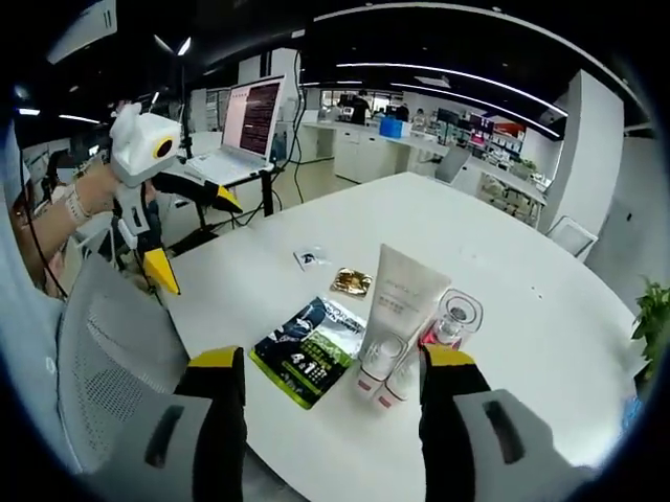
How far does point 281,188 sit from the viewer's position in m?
2.64

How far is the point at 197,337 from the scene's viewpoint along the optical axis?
0.867 ft

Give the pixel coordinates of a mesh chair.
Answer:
[99, 361]

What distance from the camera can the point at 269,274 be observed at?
38.8 centimetres

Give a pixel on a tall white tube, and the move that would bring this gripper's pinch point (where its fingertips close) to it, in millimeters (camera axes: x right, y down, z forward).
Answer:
(403, 301), offset (44, -15, 37)

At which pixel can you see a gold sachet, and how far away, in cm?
[352,282], 38.7 cm

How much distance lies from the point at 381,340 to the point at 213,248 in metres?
0.41

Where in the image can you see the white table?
[523, 261]

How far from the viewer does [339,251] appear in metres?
0.46

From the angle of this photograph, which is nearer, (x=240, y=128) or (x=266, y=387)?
(x=266, y=387)

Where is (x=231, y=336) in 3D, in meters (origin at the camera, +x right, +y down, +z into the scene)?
(-0.145, 0.123, 0.277)

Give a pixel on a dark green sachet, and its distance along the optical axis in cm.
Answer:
(312,350), 27.1 cm

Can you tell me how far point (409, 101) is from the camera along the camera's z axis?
15.117ft

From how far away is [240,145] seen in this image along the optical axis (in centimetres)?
55.3

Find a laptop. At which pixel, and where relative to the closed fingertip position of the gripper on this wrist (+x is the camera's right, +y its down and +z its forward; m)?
(246, 126), offset (-0.253, -0.406, 0.386)

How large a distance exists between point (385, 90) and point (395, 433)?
6.28m

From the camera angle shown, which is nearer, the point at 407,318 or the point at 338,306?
the point at 407,318

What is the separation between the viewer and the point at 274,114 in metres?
0.43

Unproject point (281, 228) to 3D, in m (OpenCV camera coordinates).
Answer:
(-0.124, -0.054, 0.519)

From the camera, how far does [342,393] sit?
227 mm

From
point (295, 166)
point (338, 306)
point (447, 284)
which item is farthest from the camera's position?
point (295, 166)

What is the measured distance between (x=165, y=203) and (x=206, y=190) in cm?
165.4

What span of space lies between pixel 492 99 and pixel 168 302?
636.6 cm
